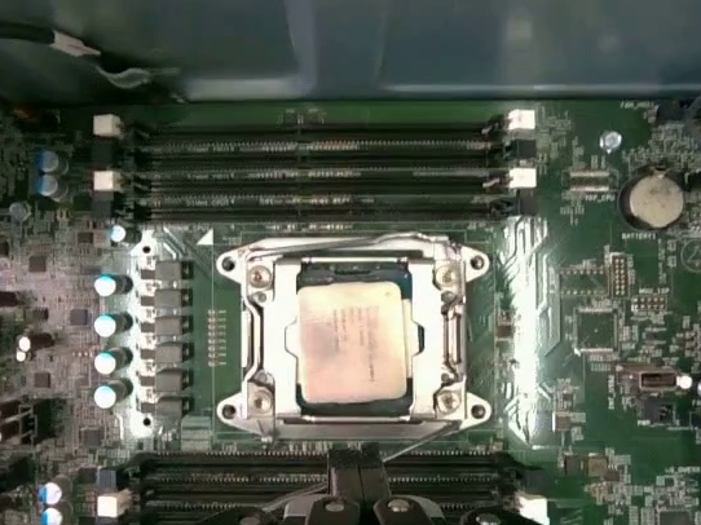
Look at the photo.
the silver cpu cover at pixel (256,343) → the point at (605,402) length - 13.4 cm
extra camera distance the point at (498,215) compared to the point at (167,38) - 3.8 cm
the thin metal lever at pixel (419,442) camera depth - 19.3 cm
